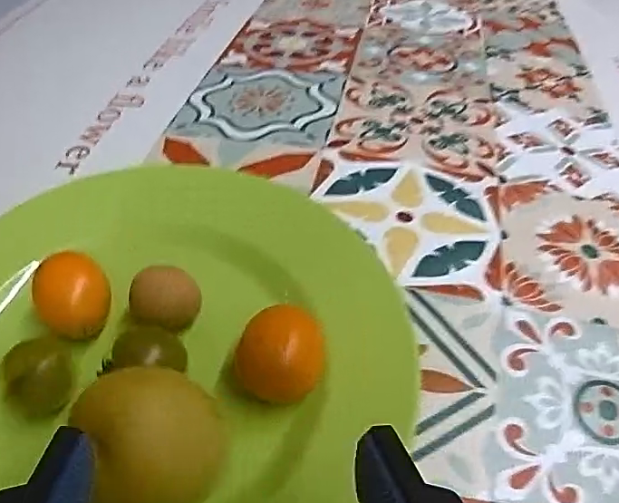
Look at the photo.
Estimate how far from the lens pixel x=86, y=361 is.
That's 8.3 in.
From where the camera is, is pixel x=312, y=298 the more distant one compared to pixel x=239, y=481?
Yep
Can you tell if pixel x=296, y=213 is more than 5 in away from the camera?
Yep
